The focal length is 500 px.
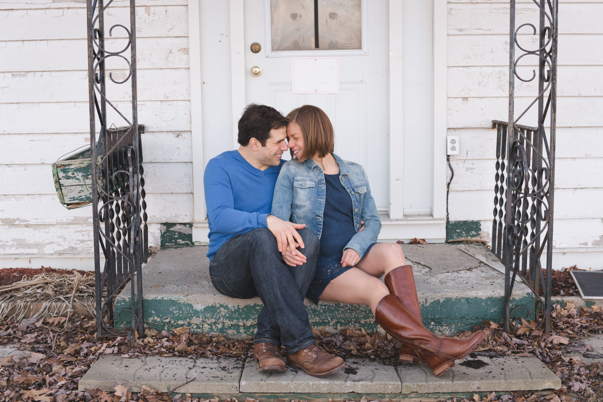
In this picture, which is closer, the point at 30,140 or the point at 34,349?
the point at 34,349

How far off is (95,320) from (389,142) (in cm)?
229

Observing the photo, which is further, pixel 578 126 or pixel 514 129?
pixel 578 126

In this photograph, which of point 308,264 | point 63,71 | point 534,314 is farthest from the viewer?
point 63,71

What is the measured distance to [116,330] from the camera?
2705 mm

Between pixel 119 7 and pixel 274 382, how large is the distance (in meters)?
2.77

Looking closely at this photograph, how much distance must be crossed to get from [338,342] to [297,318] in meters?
0.47

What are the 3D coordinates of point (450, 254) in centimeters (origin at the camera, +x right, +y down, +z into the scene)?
(102, 37, 341)

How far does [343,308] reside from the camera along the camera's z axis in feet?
8.78

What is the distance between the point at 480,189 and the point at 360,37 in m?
1.42

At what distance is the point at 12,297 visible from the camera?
322 cm

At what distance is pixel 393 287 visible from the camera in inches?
90.4

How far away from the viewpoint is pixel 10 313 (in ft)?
10.3

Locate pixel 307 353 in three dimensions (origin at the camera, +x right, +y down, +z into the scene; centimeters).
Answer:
(3, 68, 221)

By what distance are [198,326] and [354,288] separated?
3.06 feet

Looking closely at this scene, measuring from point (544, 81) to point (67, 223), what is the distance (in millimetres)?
3282

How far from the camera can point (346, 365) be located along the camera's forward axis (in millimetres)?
2344

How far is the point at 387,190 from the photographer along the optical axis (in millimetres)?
3723

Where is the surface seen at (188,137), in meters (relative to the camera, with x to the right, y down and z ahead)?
(-0.81, -0.46, 3.57)

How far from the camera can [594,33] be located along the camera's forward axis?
3.51 metres

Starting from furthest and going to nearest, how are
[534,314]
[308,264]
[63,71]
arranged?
[63,71] → [534,314] → [308,264]

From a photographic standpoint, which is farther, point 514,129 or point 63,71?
point 63,71

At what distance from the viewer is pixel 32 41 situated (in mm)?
3504
